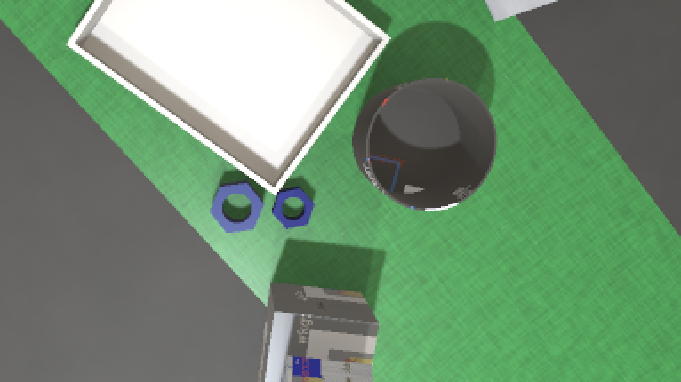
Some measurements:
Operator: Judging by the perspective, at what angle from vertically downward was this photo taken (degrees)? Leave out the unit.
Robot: 11
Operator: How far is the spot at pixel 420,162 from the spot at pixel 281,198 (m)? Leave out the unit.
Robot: 0.10
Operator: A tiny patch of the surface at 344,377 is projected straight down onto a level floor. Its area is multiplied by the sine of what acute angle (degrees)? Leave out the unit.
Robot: 28
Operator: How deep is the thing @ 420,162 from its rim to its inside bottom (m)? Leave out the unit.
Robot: 0.06
